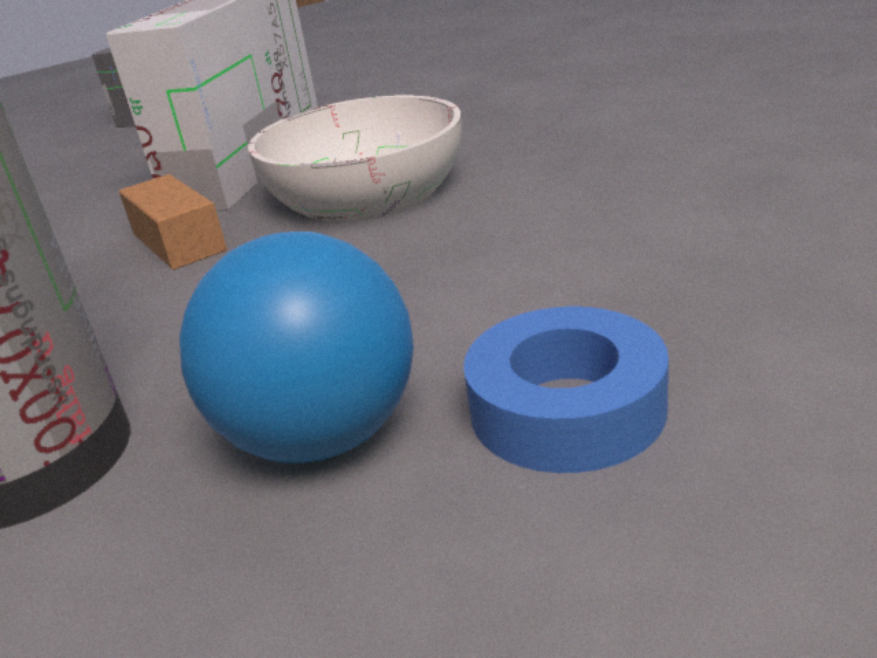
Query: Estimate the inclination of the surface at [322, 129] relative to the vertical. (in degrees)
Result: About 13 deg.
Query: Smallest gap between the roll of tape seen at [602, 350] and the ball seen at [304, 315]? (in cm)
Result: About 1.6 centimetres.
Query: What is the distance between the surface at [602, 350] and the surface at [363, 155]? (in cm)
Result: About 25.6 centimetres.
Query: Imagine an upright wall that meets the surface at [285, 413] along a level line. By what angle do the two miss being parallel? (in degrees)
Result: About 0 deg.
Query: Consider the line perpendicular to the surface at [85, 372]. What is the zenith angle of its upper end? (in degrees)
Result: About 90 deg.
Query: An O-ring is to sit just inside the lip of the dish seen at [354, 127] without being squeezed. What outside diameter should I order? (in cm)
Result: About 10.2 centimetres.
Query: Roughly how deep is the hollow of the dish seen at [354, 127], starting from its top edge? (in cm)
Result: About 3.1 centimetres.
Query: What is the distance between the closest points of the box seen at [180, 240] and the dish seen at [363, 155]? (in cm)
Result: About 2.9 centimetres.
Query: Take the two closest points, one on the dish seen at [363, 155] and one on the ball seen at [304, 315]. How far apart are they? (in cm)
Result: About 12.1 centimetres.
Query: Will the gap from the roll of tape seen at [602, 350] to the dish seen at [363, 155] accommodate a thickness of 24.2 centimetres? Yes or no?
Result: No.
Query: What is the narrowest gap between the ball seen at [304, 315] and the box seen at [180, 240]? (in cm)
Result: About 13.0 centimetres.
